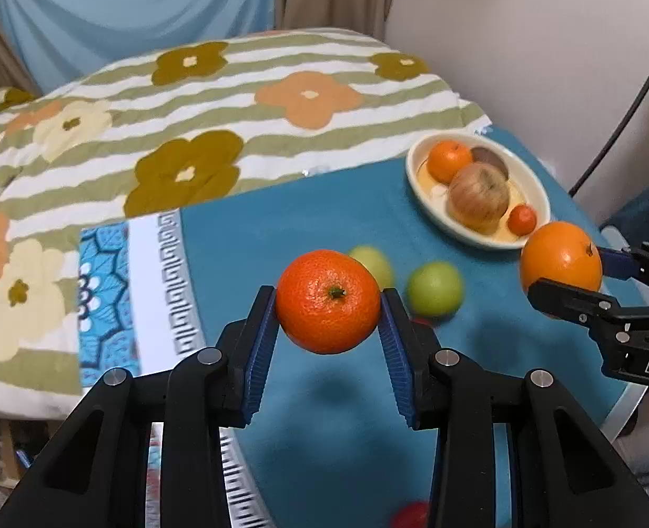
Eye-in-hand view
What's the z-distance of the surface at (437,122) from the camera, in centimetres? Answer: 76.4
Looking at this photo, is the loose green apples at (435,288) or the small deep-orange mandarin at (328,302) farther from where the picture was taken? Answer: loose green apples
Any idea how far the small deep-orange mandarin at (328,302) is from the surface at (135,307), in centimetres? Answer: 24.7
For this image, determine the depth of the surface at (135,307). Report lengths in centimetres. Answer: 27.0
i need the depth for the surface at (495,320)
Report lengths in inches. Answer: 11.6
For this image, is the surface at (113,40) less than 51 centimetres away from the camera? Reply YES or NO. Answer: NO
